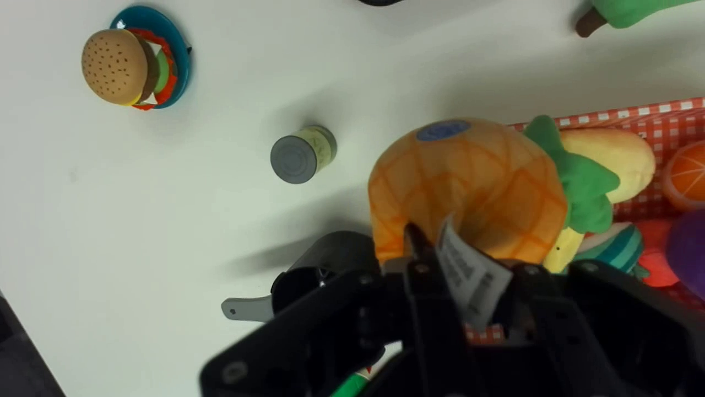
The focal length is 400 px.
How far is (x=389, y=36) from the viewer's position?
0.358 meters

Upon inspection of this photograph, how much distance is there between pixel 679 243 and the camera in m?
0.272

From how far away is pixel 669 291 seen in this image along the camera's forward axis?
1.077ft

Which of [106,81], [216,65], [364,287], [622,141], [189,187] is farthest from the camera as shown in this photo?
[189,187]

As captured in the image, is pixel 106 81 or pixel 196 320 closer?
pixel 106 81

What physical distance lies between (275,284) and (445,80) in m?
0.239

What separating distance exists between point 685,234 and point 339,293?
272 mm

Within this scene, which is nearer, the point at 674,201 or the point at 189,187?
the point at 674,201

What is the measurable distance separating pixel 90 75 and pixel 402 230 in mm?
360

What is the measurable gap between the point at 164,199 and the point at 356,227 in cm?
23.5

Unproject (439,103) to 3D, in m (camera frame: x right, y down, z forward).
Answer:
(0.077, -0.087, 0.367)

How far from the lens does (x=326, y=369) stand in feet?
0.344

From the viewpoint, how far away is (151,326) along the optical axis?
55.8 centimetres

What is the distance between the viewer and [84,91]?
18.02 inches

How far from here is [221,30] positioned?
1.293 feet

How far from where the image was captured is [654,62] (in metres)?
0.316

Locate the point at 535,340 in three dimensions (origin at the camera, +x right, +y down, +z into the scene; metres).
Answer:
(0.040, 0.031, 0.089)

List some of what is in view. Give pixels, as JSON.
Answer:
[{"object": "plush", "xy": [468, 176]}]
